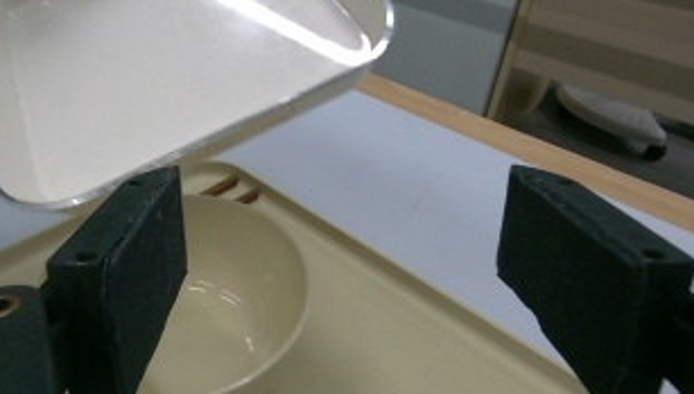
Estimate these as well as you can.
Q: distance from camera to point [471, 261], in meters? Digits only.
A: 0.348
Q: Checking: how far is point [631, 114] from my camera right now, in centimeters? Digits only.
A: 176.8
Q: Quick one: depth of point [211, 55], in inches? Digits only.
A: 7.7
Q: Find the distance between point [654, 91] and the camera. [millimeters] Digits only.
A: 1310
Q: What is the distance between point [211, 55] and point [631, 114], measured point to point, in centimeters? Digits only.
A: 189.5
